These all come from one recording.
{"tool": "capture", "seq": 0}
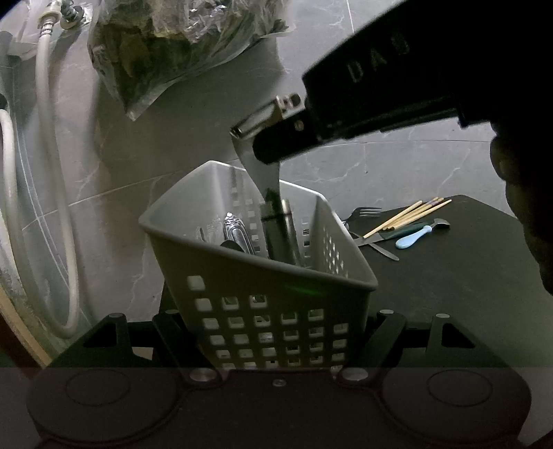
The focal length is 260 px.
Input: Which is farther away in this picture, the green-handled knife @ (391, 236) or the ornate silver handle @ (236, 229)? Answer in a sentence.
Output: It's the green-handled knife.
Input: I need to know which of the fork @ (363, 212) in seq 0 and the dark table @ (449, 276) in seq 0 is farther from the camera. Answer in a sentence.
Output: The fork is farther.
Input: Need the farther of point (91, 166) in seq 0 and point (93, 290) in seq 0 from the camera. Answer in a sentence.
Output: It's point (93, 290) in seq 0.
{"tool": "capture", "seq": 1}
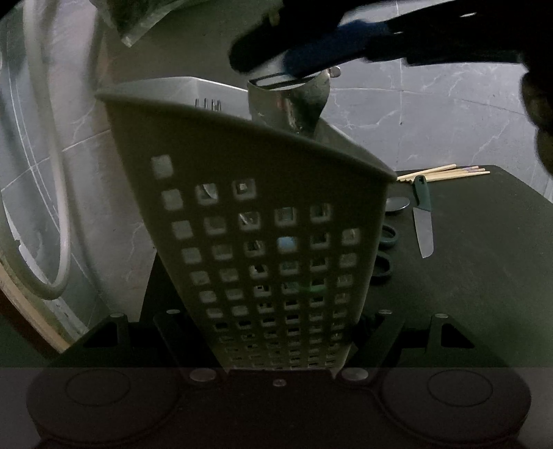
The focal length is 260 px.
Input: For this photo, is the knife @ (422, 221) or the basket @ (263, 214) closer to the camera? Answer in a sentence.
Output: That would be the basket.
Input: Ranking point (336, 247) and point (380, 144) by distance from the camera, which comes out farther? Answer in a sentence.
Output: Point (380, 144) sits farther back.
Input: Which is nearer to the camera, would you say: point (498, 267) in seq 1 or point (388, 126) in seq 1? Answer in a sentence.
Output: I'd say point (498, 267) in seq 1.
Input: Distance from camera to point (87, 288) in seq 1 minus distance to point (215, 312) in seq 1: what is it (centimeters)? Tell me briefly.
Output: 30.2 centimetres behind.
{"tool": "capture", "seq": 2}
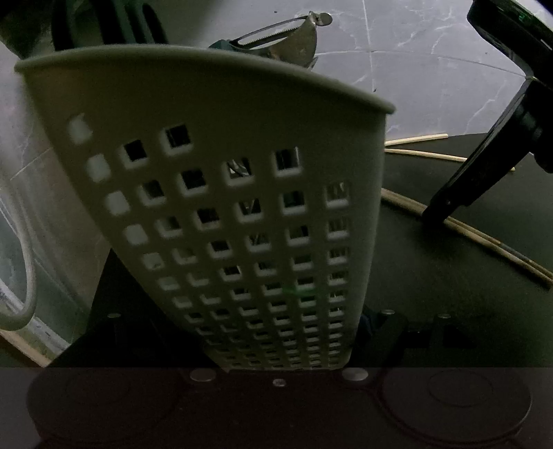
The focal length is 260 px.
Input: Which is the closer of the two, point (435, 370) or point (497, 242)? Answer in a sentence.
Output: Point (435, 370) is the nearer one.
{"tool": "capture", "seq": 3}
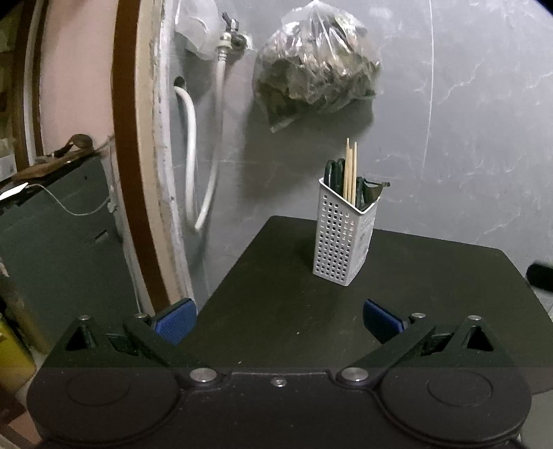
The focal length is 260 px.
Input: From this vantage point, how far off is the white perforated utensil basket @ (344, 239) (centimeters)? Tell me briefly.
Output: Looks like 40.0 centimetres.
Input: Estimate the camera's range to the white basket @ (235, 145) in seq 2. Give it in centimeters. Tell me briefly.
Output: Around 4.6 centimetres.
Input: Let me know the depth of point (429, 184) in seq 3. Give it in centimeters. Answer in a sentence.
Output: I'd say 56.0 centimetres.
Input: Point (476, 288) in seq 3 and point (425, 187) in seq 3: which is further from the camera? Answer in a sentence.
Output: I'd go with point (425, 187) in seq 3.
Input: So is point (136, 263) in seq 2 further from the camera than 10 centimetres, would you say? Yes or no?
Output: no
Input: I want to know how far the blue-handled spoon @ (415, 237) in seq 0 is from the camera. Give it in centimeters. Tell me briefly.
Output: 36.7 centimetres or so.
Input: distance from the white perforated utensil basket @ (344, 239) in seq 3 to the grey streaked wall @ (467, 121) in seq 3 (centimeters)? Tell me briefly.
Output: Just about 45.9 centimetres.
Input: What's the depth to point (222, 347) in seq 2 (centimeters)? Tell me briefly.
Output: Somewhere near 9.1 centimetres.
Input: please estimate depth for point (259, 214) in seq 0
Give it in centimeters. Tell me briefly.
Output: Close to 18.3 centimetres.
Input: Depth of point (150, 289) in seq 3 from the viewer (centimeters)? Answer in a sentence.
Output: Point (150, 289) in seq 3 sits about 78.6 centimetres away.
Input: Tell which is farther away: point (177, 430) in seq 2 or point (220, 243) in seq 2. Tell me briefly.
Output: Point (220, 243) in seq 2.
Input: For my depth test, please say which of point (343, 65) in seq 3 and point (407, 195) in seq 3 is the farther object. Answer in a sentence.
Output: I think point (407, 195) in seq 3.
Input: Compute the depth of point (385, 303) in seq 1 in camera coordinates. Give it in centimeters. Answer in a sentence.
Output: It's 20.3 centimetres away.
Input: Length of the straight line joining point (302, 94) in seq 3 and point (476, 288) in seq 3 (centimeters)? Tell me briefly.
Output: Around 51.6 centimetres.
